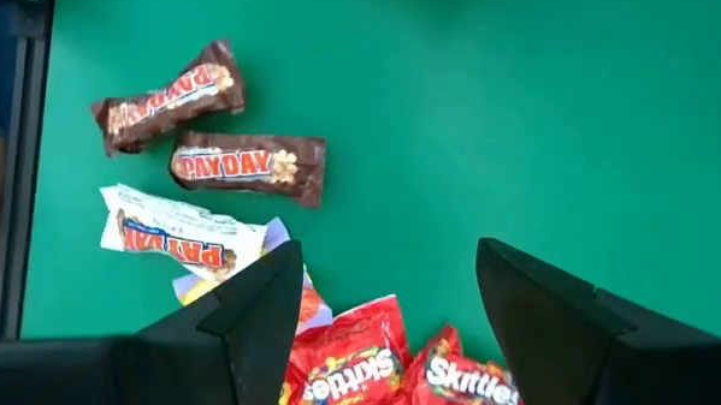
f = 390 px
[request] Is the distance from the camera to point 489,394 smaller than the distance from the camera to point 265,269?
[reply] Nope
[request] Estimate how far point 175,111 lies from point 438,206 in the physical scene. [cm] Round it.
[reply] The distance is about 16 cm.
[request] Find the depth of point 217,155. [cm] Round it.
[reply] About 22 cm from the camera.
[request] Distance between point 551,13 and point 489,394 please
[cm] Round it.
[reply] That's roughly 23 cm.
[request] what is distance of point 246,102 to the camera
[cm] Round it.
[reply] 23 cm.
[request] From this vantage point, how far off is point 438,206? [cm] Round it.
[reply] It's roughly 24 cm from the lens.
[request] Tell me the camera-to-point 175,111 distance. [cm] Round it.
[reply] 22 cm from the camera.
